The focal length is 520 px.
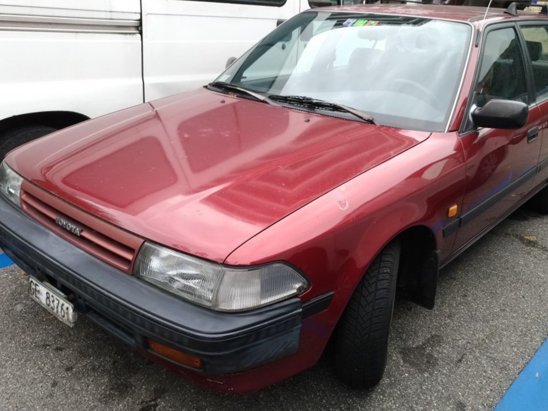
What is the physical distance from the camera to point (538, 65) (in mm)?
3360

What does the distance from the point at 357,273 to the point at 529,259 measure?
2154mm

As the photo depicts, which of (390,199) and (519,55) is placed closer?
(390,199)

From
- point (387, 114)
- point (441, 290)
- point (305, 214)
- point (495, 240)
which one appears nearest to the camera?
point (305, 214)

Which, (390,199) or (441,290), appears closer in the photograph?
(390,199)

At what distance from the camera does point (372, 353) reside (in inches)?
82.0

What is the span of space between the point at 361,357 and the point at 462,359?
2.32ft

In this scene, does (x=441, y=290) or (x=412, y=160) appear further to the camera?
(x=441, y=290)

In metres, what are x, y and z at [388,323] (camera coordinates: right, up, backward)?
(0.46, -0.48, -2.11)

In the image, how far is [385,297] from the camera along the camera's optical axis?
2062mm

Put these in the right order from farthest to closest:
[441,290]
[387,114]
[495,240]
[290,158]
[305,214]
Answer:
[495,240]
[441,290]
[387,114]
[290,158]
[305,214]

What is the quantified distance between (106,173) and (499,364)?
199 centimetres

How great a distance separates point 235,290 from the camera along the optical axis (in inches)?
64.8

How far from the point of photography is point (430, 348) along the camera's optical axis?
2.56 metres

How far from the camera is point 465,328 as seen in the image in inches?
108

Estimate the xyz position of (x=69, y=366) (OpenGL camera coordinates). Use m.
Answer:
(-0.89, -0.70, -2.31)

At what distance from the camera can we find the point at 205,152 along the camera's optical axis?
87.8 inches

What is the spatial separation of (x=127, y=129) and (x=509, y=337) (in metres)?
2.20

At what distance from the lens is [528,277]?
3283mm

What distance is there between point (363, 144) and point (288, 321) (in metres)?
0.93

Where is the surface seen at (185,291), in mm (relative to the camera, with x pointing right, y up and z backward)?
(-286, -280, -1703)

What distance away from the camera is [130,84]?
12.5ft

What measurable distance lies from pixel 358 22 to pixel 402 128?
96 centimetres
